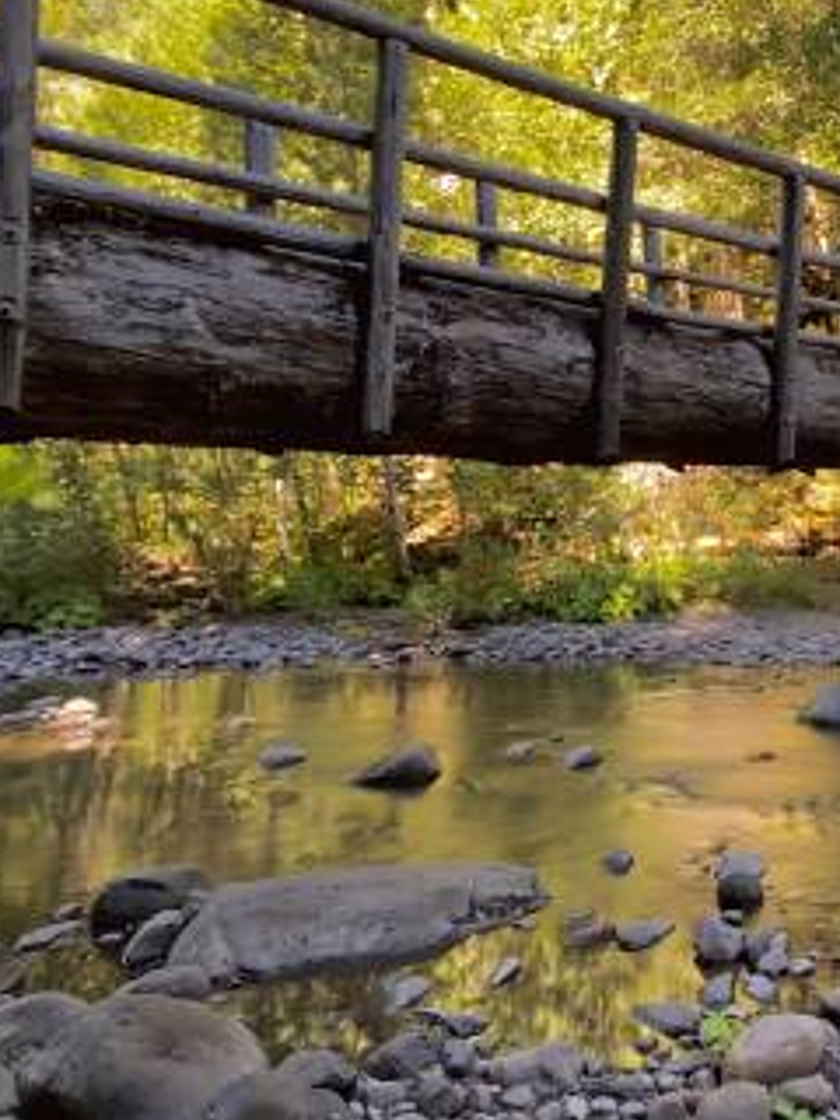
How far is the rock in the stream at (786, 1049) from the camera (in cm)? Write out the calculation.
Edge pixels: (724, 1056), (837, 1040)
Physical size ≈ 39.6 cm
Size in pixels = sqrt((837 - 724)^2 + (1056 - 1040)^2) = 114 px
Focal length ≈ 1150 px
Depth = focal length * physical size / size in pixels = 1150 * 39.6 / 114 = 399.5 cm
